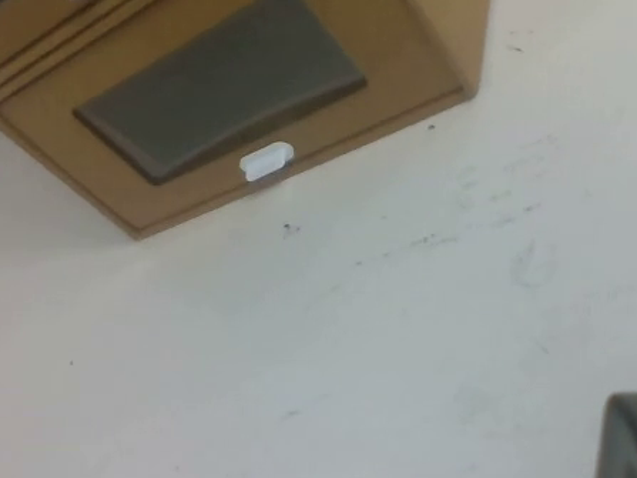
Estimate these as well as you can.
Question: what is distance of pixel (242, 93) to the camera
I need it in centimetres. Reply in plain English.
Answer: Looking through the camera, pixel (242, 93) is about 51.6 centimetres away.

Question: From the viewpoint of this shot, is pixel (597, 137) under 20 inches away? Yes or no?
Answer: Yes

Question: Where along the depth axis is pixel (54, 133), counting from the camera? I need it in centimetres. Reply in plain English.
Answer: The camera sees pixel (54, 133) at a depth of 57.9 centimetres.

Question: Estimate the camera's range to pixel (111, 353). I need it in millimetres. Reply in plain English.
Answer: The z-distance from the camera to pixel (111, 353) is 572 millimetres.

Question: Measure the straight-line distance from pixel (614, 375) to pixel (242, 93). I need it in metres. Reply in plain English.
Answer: The actual distance between pixel (614, 375) and pixel (242, 93) is close to 0.288 metres.

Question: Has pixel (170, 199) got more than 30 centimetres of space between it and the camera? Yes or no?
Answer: Yes

